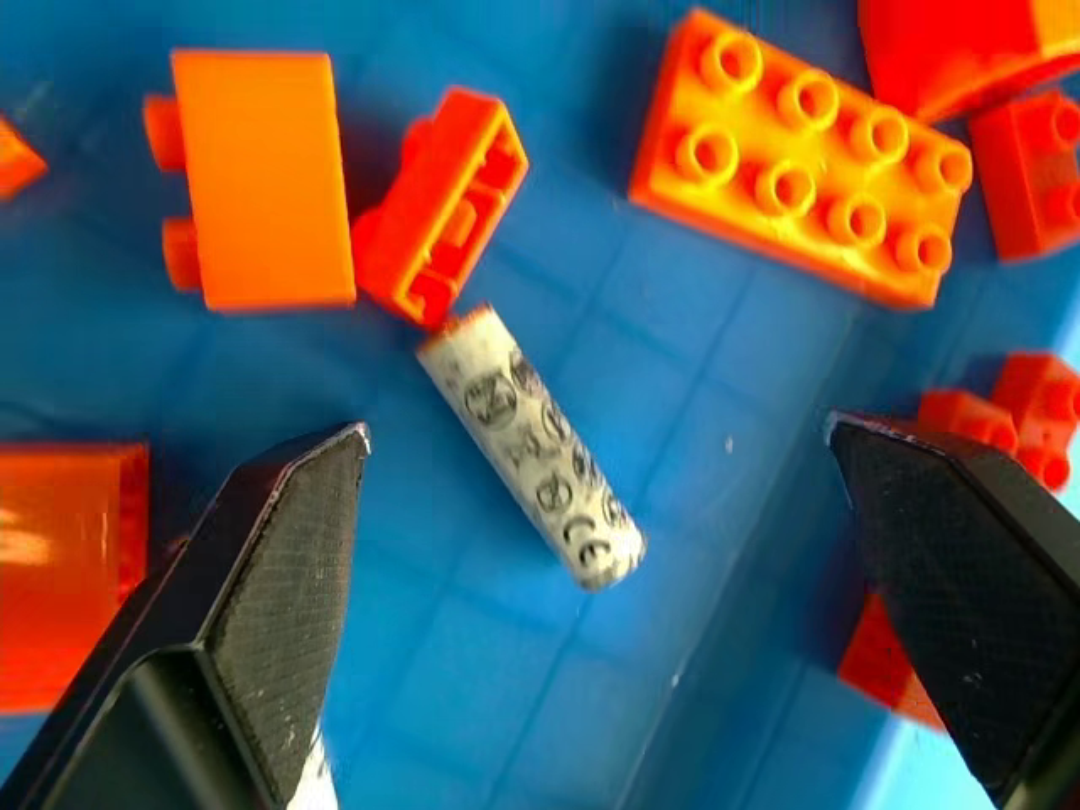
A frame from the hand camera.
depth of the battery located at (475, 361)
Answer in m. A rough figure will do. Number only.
0.09
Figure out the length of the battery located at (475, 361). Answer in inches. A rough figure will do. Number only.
2
